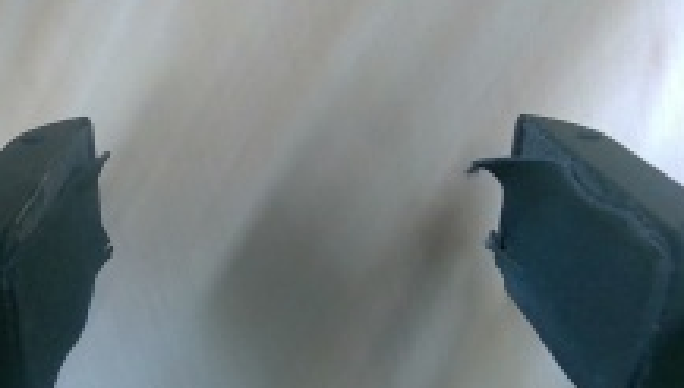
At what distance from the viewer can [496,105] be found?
0.128 meters

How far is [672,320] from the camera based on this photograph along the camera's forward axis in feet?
0.256

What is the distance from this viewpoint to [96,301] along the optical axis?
0.124 m

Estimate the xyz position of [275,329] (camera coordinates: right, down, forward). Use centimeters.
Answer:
(-1.2, 2.4, 12.1)

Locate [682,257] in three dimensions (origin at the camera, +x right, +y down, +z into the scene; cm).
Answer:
(3.5, 0.6, 7.5)

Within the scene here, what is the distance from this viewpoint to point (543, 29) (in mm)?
131

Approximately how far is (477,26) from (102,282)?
0.281 feet

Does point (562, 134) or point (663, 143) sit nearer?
point (562, 134)

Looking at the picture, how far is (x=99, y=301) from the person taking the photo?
0.408 feet

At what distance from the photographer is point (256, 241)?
12.5 centimetres

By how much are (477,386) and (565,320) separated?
0.094 feet

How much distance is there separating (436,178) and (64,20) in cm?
8.5

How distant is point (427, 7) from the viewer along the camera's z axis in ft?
0.441

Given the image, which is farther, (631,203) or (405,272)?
(405,272)

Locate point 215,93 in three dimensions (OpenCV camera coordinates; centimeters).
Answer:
(-2.5, -2.0, 13.3)

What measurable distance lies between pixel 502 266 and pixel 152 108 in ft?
0.237

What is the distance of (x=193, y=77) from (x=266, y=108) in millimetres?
17

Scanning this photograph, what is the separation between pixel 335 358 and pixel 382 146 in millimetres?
39

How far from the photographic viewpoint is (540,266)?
0.097 m

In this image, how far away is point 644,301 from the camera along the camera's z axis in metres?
0.080
